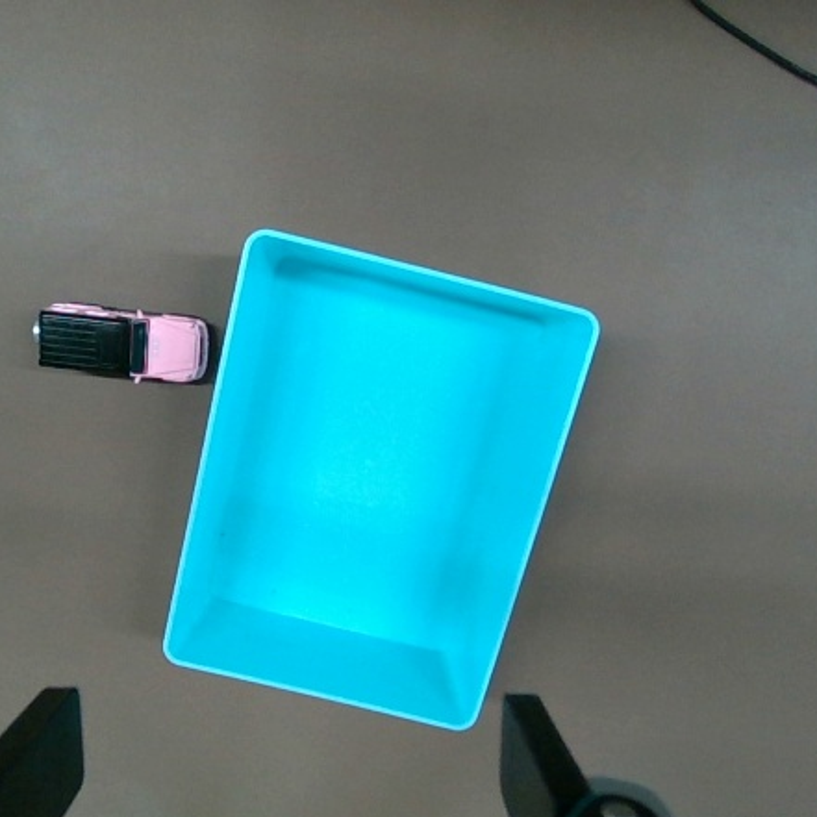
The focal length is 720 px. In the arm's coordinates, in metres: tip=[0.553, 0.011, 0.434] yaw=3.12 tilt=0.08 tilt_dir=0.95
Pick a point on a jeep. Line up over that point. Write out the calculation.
Jeep: at (125, 345)
Spot straight below the gripper: (352, 423)
Gap right in the picture ≈ -0.169 m
Gap up in the picture ≈ 0.066 m
Picture right, in the arm's axes = (cos(yaw), sin(yaw)) = (cos(3.12), sin(3.12)) = (-1.000, 0.022)
Picture up, in the arm's axes = (-sin(yaw), cos(yaw)) = (-0.022, -1.000)
Move = gap right × picture right + gap up × picture up = -0.169 × (-1.000, 0.022) + 0.066 × (-0.022, -1.000) = (0.168, -0.070) m
Goal = tip + move = (0.553, 0.011) + (0.168, -0.070) = (0.721, -0.059) m
Length of the move = √(0.168² + (-0.070)²) = 0.182 m
Lined up before the move (within 0.02 m)? 0.182 ≥ 0.02, so no
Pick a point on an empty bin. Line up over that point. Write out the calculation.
Empty bin: at (425, 278)
Spot straight below the gripper: (352, 423)
Gap right in the picture ≈ 0.054 m
Gap up in the picture ≈ 0.111 m
Picture right, in the arm's axes = (cos(yaw), sin(yaw)) = (cos(3.12), sin(3.12)) = (-1.000, 0.022)
Picture up, in the arm's axes = (-sin(yaw), cos(yaw)) = (-0.022, -1.000)
Move = gap right × picture right + gap up × picture up = 0.054 × (-1.000, 0.022) + 0.111 × (-0.022, -1.000) = (-0.056, -0.110) m
Goal = tip + move = (0.553, 0.011) + (-0.056, -0.110) = (0.497, -0.099) m
Length of the move = √((-0.056)² + (-0.110)²) = 0.123 m
Lined up before the move (within 0.02 m)? 0.123 ≥ 0.02, so no
